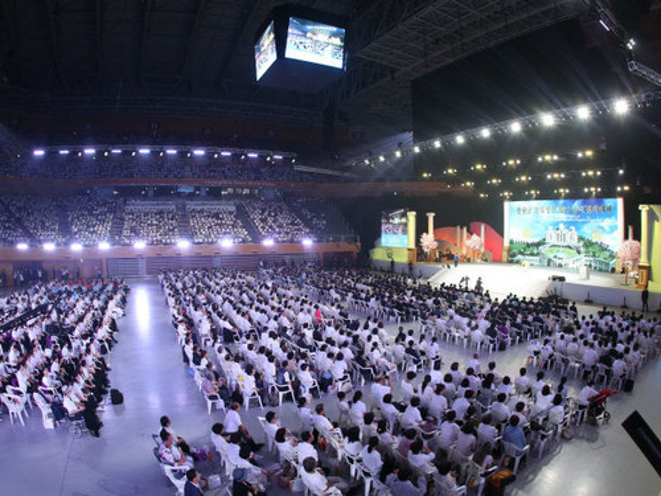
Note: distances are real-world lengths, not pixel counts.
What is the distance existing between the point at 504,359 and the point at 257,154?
3067 cm

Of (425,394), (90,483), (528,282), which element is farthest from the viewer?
(528,282)

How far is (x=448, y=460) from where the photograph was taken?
271 inches

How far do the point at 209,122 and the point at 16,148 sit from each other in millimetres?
15208

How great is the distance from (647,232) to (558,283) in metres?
4.35

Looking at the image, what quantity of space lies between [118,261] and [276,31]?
72.7 ft

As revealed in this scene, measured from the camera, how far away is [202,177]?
37.2m

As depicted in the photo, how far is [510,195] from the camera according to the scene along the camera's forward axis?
3115cm

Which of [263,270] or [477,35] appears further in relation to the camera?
[263,270]

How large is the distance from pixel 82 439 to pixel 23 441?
1156 mm

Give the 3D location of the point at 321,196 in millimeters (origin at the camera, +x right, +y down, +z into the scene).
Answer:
(-834, -4969, 41962)

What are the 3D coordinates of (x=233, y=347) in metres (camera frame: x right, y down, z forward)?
(-3.18, 3.24, 14.25)

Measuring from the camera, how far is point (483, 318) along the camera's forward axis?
1483cm

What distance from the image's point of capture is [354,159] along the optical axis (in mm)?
35425

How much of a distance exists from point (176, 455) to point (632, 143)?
21.7 metres

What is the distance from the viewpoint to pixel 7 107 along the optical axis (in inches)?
1322

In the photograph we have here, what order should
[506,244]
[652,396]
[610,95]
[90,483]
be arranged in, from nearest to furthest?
[90,483] → [652,396] → [610,95] → [506,244]

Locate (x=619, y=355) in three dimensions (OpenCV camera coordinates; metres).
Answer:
(7.02, 2.60, 10.67)

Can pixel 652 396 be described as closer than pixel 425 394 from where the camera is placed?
No

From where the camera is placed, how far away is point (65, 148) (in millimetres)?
33933

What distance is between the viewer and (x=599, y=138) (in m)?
17.1

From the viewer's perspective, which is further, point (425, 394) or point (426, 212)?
point (426, 212)

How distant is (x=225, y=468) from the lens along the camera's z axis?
7110mm
